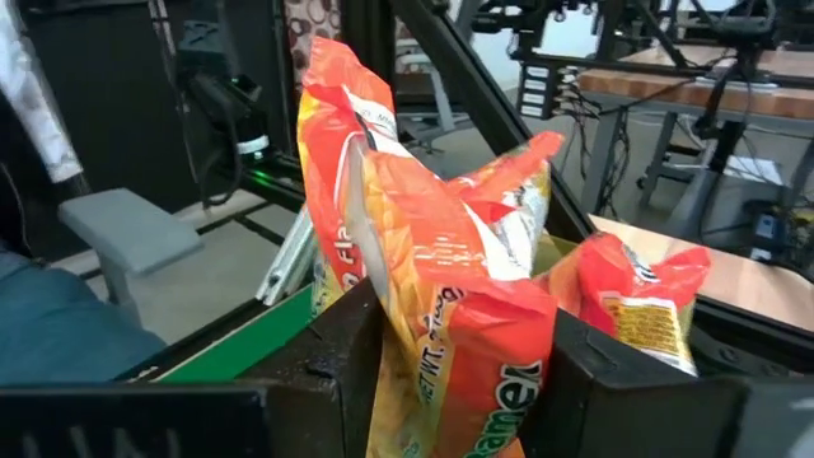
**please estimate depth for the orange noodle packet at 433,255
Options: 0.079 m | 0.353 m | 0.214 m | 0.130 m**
0.079 m

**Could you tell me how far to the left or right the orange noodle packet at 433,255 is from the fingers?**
left: 0.005 m

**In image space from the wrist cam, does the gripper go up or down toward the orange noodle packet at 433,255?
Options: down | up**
up

